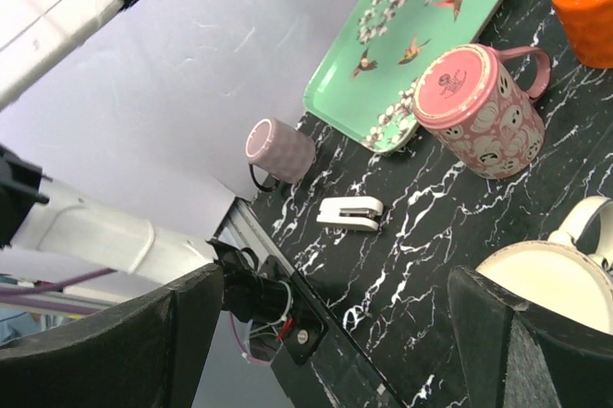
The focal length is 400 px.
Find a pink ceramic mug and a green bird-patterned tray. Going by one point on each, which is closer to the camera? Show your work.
Pink ceramic mug: pixel (475, 111), depth ≈ 33.4 cm
Green bird-patterned tray: pixel (398, 32), depth ≈ 62.1 cm
Depths: 33.4 < 62.1
Answer: pink ceramic mug
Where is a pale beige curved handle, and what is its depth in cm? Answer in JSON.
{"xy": [594, 207], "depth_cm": 27.2}
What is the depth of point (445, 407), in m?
0.38
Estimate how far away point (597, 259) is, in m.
0.30
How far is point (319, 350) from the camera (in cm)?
52.7
